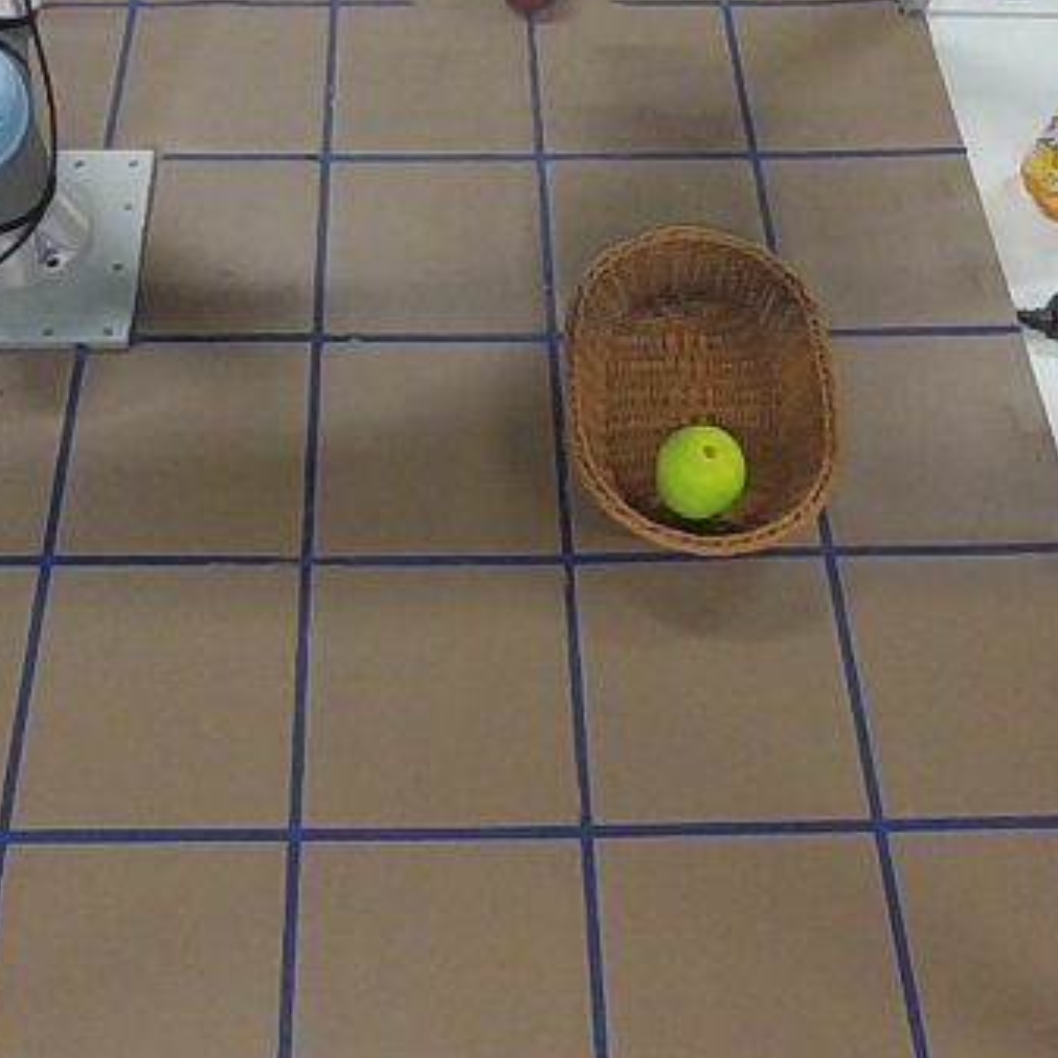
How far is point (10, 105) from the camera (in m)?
1.035
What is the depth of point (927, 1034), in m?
0.870
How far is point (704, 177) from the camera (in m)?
1.282
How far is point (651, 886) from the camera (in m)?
0.923
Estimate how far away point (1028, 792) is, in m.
0.955
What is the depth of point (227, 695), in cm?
100.2
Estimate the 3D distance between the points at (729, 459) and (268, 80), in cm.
70.9
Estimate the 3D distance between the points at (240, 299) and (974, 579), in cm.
75.7
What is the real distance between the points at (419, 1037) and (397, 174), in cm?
84.1
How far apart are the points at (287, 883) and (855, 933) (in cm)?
44.8
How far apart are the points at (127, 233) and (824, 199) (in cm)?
75.4
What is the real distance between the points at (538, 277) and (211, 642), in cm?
49.8
